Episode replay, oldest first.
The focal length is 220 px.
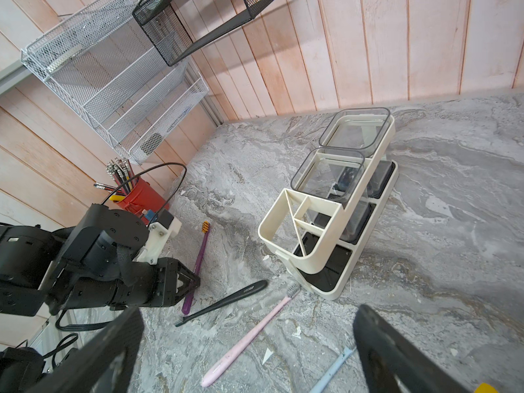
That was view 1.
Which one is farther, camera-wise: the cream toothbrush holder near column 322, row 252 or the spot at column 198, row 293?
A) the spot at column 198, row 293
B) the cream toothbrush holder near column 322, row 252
A

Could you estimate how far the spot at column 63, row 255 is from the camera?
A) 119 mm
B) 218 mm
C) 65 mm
B

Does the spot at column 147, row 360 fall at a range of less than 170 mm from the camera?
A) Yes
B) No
B

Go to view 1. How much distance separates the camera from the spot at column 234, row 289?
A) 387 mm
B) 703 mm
A

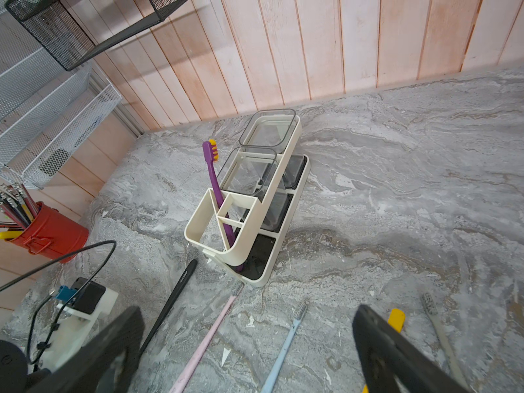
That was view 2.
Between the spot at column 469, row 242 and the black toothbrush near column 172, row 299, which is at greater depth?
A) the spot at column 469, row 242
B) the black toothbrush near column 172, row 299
B

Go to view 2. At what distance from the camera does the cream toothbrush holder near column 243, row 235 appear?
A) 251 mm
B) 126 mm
A

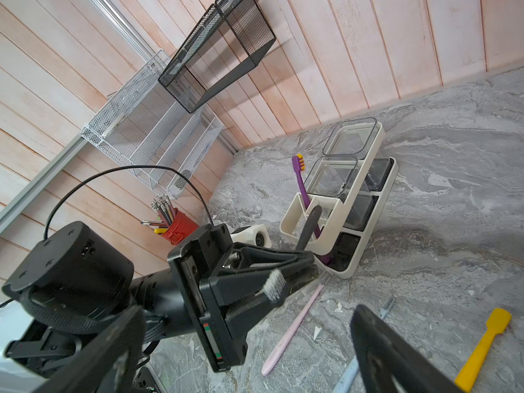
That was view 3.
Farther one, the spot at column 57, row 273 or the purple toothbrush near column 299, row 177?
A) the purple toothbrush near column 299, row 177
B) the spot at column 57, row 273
A

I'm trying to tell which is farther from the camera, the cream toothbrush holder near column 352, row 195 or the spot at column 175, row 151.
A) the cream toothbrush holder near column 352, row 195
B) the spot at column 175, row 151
B

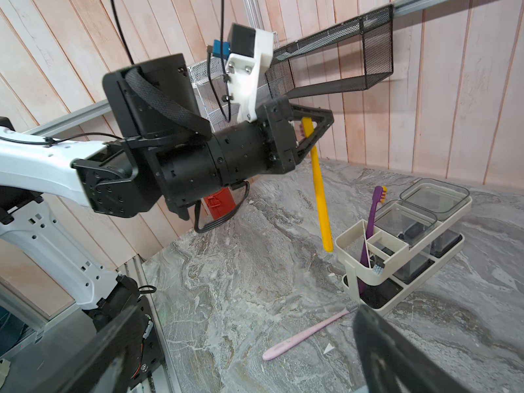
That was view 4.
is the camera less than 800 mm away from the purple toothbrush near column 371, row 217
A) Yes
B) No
A

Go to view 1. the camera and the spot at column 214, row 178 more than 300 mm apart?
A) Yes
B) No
A

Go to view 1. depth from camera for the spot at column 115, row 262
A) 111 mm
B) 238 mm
B

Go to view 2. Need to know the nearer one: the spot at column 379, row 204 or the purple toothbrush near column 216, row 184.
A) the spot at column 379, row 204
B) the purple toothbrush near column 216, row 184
B

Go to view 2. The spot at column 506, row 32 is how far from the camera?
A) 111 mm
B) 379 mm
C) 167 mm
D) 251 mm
B

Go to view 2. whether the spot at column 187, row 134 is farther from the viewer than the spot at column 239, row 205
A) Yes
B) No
A

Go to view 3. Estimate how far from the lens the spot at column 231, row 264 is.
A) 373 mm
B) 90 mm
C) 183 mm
C

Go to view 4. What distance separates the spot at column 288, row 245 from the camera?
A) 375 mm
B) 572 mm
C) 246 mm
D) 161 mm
B

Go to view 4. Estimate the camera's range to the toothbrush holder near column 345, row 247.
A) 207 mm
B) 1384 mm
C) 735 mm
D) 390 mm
D

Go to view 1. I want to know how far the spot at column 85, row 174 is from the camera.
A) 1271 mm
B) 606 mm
B

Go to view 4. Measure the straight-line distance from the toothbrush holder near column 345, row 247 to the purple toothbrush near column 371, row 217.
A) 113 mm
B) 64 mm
B

